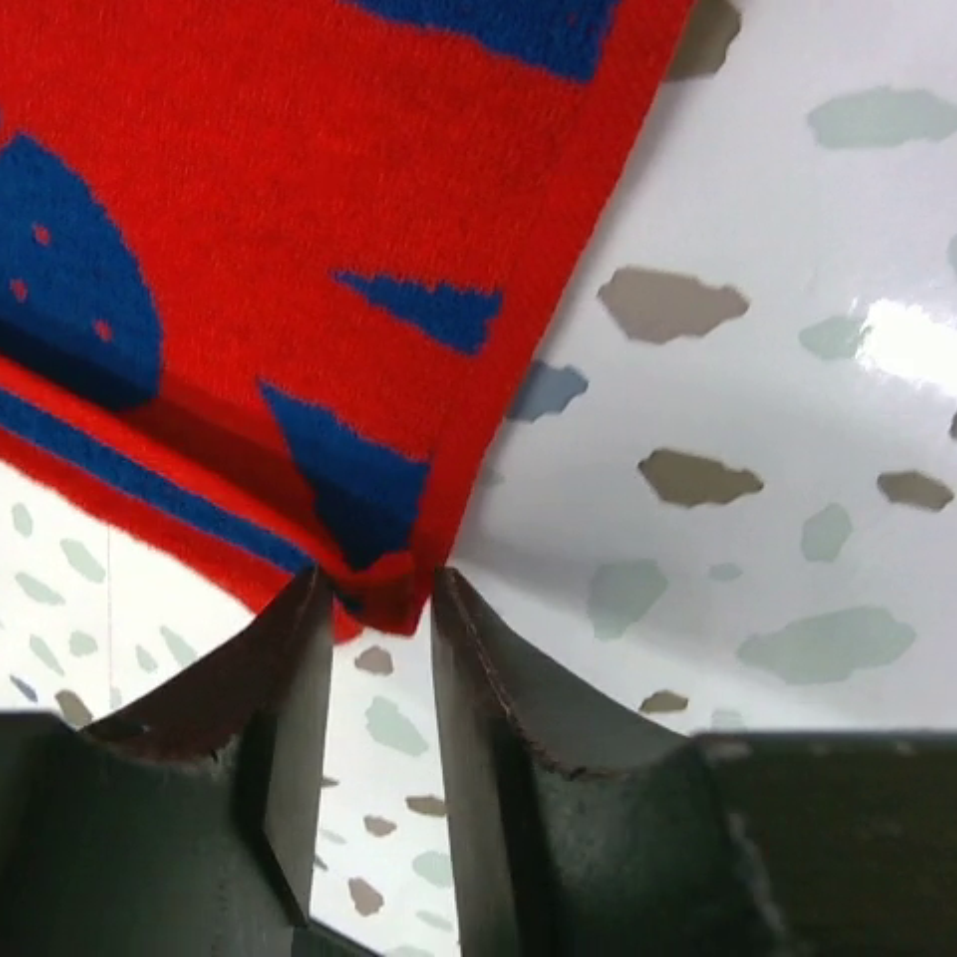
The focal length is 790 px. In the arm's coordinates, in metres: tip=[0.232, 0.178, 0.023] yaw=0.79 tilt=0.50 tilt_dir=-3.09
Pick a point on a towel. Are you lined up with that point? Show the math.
Towel: pixel (234, 178)
Going straight down, the gripper lands at: (399, 555)
Offset right in the picture ≈ -0.030 m
Offset up in the picture ≈ 0.070 m
Picture right, in the arm's axes = (cos(yaw), sin(yaw)) = (cos(0.79), sin(0.79)) = (0.704, 0.710)
Picture up, in the arm's axes = (-sin(yaw), cos(yaw)) = (-0.710, 0.704)
Move = offset right × picture right + offset up × picture up = -0.030 × (0.704, 0.710) + 0.070 × (-0.710, 0.704) = (-0.071, 0.028) m
New position = tip + move = (0.232, 0.178) + (-0.071, 0.028) = (0.161, 0.206) m
Distance to move = √((-0.071)² + 0.028²) = 0.076 m
Lined up (within 0.02 m)? 0.076 ≥ 0.02, so no
